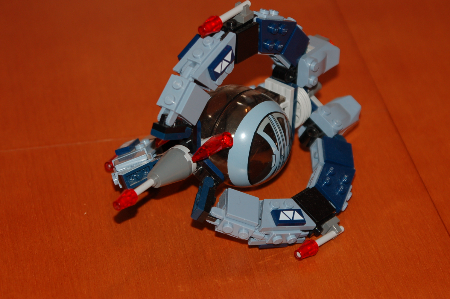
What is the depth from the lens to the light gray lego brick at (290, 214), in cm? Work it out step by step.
Opposite edges: (258, 227), (315, 225)
Actual span parallel to the image plane ≈ 2.8 cm
Span in pixels = √((315 − 258)² + (227 − 225)²) = 57 px
Focal length ≈ 1710 px
Distance from the camera = focal length × actual span ÷ span in pixels = 1710 × 2.8 ÷ 57 = 84.0 cm
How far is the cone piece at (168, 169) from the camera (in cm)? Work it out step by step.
Opposite edges: (148, 179), (190, 155)
Actual span parallel to the image plane ≈ 2.3 cm
Span in pixels = √((190 − 148)² + (179 − 155)²) = 48 px
Distance from the camera = focal length × actual span ÷ span in pixels = 1710 × 2.3 ÷ 48 = 81.9 cm
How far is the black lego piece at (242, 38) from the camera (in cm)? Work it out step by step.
Opposite edges: (235, 20), (235, 63)
Actual span parallel to the image plane ≈ 2.1 cm
Span in pixels = 63 − 20 = 43 px
Distance from the camera = focal length × actual span ÷ span in pixels = 1710 × 2.1 ÷ 43 = 83.5 cm
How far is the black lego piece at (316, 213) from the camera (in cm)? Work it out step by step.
Opposite edges: (302, 190), (320, 233)
Actual span parallel to the image plane ≈ 2.3 cm
Span in pixels = √((320 − 302)² + (233 − 190)²) = 47 px
Distance from the camera = focal length × actual span ÷ span in pixels = 1710 × 2.3 ÷ 47 = 83.7 cm
